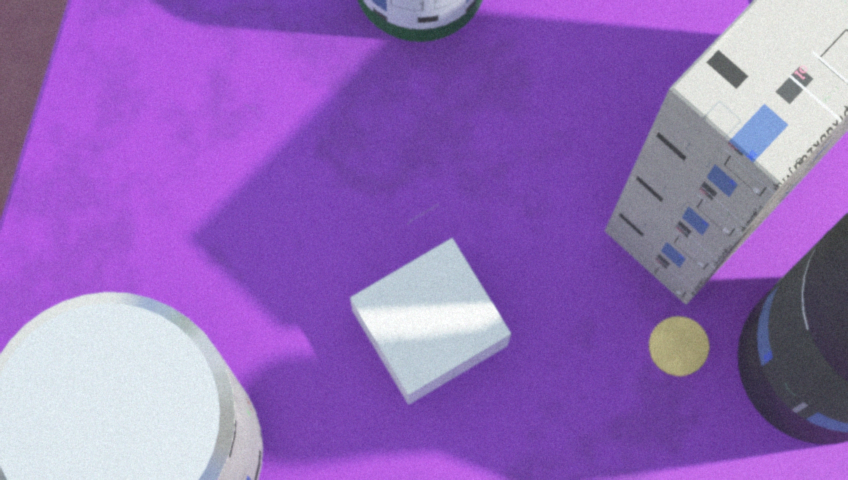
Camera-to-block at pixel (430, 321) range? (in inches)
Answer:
25.0 inches
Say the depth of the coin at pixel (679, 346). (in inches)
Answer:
25.9 inches
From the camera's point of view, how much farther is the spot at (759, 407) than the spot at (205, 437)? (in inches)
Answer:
4.2 inches
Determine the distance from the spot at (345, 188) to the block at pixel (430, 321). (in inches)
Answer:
2.6 inches
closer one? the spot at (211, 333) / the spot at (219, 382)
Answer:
the spot at (219, 382)
